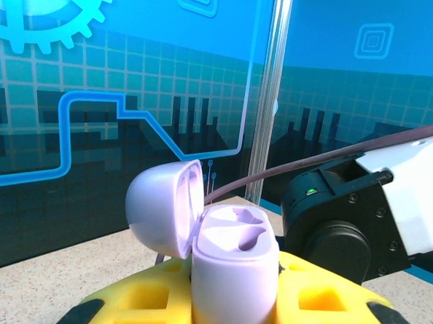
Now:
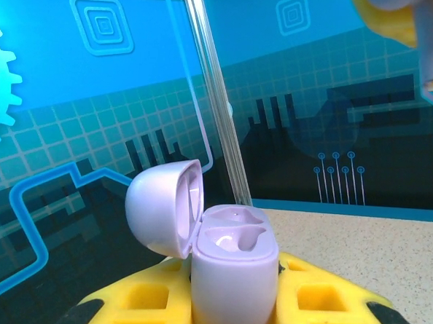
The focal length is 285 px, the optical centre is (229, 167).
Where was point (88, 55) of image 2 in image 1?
[175, 4]
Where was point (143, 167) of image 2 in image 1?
[179, 127]
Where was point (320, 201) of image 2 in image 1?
hidden
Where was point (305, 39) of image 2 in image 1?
[375, 68]
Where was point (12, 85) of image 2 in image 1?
[102, 2]
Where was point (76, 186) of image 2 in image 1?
[117, 117]
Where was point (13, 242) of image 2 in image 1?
[46, 141]
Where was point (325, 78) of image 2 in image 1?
[379, 111]
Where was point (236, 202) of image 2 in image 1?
[245, 196]
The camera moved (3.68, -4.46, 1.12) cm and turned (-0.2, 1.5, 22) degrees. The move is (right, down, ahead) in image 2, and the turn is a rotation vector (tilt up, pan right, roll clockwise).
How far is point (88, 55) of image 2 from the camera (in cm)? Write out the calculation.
Same point in image 1: (175, 4)
Lens distortion: small
Without the rotation = (175, 4) rotated by (0.2, -1.5, -22) degrees = (109, 35)
Shift in x = 109 - 88 = 21 px
Pixels from centre = 109 - 229 = -120 px
Depth = (focal length * move right - pixels from centre * move ahead) / shift = (285 * 3.68 - (-120) * 1.12) / 21 = (1048.8 - (-134.4)) / 21 = 1183.2 / 21 = 56.3 cm
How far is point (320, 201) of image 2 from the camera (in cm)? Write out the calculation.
Same point in image 1: hidden, so can't triangulate
Depth by eye ~ 78.0 cm
